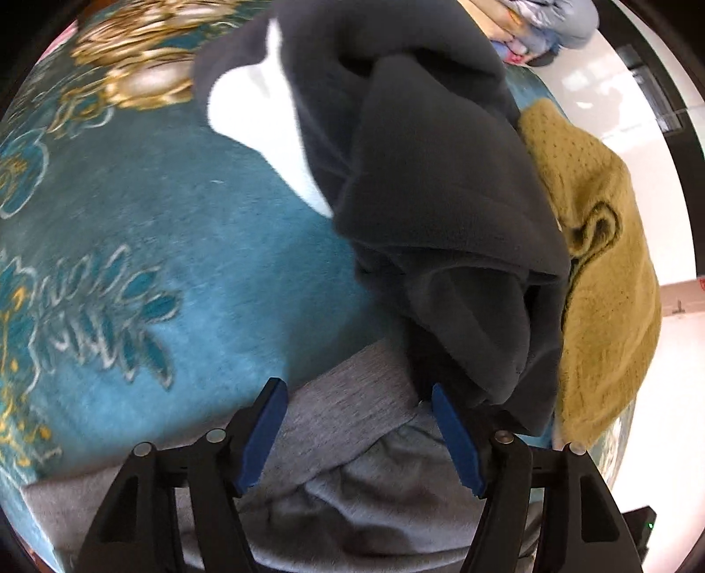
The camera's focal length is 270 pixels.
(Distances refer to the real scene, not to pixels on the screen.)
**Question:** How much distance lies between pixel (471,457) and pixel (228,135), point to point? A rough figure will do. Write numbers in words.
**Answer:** eighteen centimetres

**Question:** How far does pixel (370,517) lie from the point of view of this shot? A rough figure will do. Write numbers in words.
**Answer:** eleven centimetres

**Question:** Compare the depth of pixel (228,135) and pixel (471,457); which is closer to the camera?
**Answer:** pixel (471,457)

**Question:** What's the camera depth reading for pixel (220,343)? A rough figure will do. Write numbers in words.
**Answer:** twelve centimetres

